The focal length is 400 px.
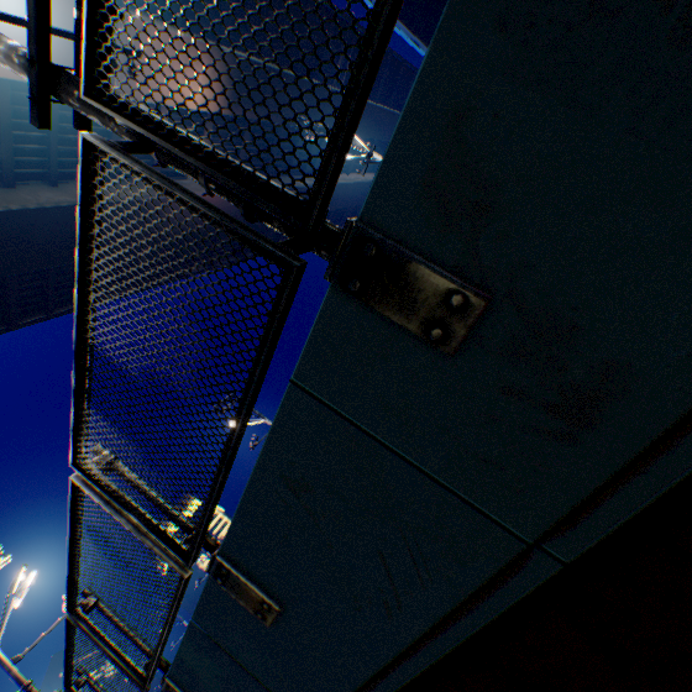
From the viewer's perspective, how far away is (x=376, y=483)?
6.31 feet

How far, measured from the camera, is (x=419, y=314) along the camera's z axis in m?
1.46

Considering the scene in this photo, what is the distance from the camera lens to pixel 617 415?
133 centimetres

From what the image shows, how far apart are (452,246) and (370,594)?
1.96 meters

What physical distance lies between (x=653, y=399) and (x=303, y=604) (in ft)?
7.68

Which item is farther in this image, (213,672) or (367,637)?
(213,672)

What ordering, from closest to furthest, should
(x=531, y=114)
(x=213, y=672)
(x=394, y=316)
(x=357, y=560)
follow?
(x=531, y=114) → (x=394, y=316) → (x=357, y=560) → (x=213, y=672)

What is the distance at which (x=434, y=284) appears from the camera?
140 centimetres

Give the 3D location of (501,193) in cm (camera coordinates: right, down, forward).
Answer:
(49, -48, 122)

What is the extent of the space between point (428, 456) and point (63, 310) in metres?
18.6

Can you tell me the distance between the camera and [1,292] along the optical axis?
13.6 metres

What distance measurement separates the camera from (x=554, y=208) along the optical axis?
1180mm

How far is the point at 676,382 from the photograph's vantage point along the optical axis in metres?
1.22

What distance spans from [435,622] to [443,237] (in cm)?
196

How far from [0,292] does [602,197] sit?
17811 millimetres

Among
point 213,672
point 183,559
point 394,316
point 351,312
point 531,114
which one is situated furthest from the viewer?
point 213,672

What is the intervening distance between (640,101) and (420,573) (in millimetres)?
2082

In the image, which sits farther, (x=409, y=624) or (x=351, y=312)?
(x=409, y=624)

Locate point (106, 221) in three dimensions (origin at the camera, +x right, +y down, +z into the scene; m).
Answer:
(-8.31, -4.35, 13.60)

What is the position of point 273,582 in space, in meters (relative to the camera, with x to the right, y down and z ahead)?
(-0.47, 1.53, 2.65)

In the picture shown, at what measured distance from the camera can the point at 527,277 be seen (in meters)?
1.29

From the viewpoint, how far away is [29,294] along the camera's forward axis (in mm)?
14543

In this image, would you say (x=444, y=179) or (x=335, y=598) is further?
(x=335, y=598)
